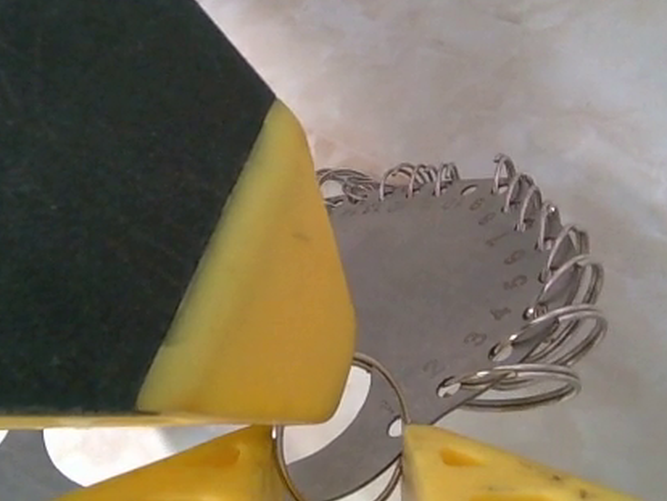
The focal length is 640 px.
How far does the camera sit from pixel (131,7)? 2.4 inches
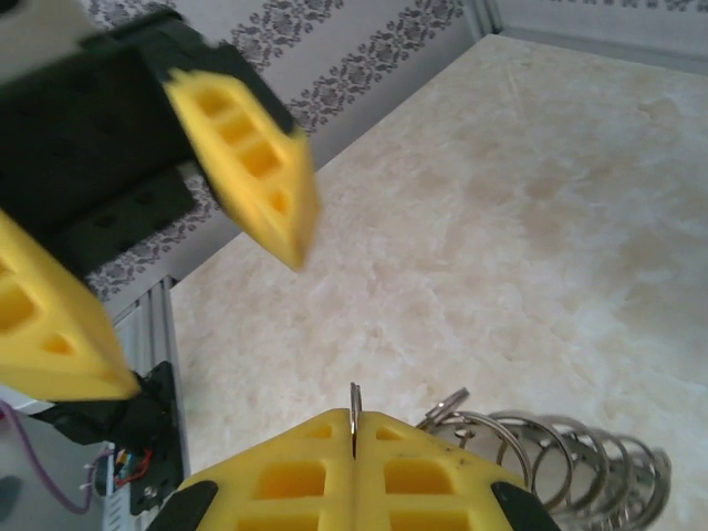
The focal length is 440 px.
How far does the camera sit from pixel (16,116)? 4.9 inches
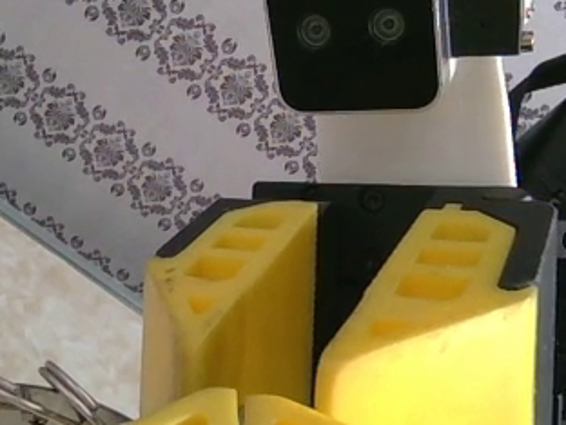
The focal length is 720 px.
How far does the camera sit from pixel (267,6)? 6.9 inches
